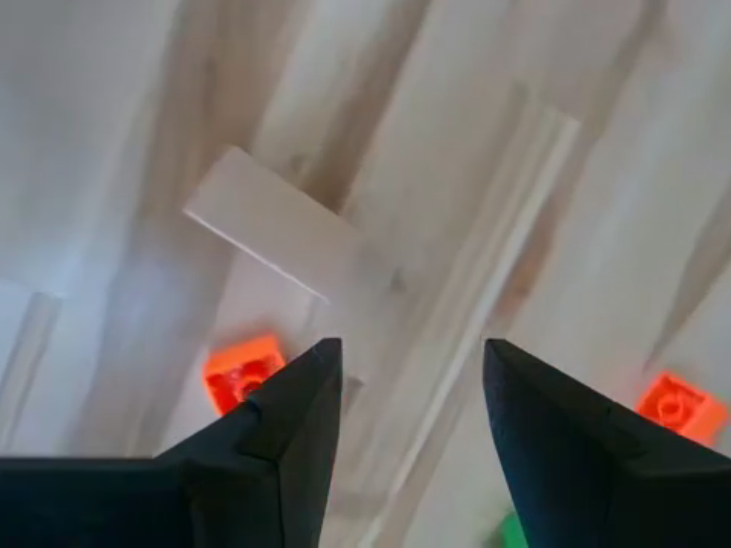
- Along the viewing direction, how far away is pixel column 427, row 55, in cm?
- About 20.7 centimetres
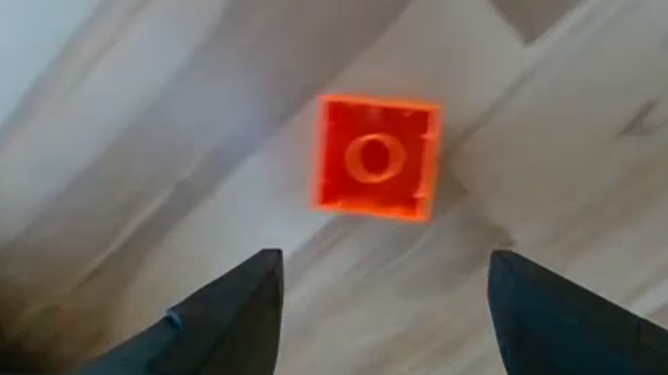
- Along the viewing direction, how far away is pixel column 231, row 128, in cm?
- About 17.1 centimetres
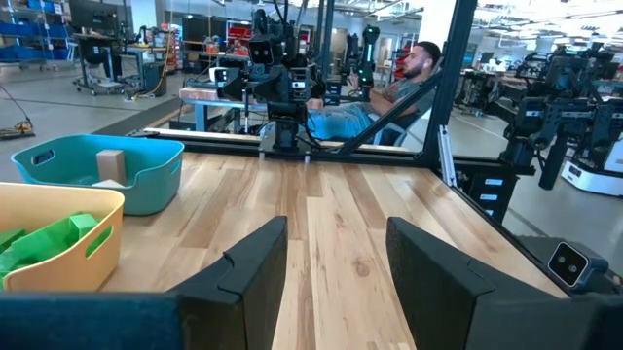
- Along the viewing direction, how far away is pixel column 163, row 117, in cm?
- About 368.2 centimetres
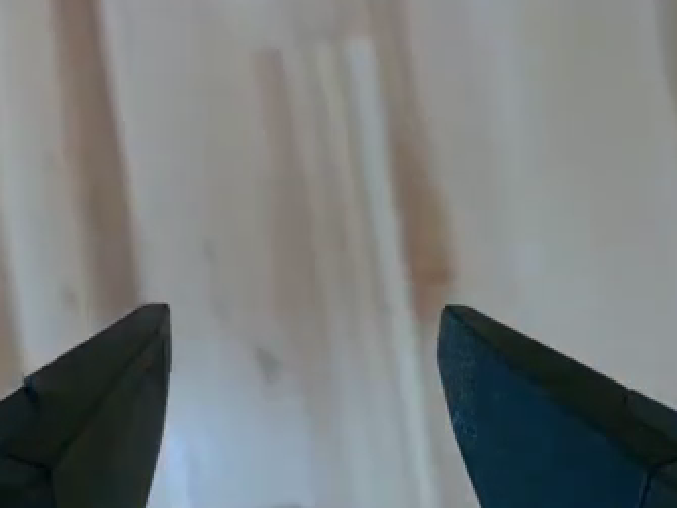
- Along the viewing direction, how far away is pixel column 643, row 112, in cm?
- About 22.7 centimetres
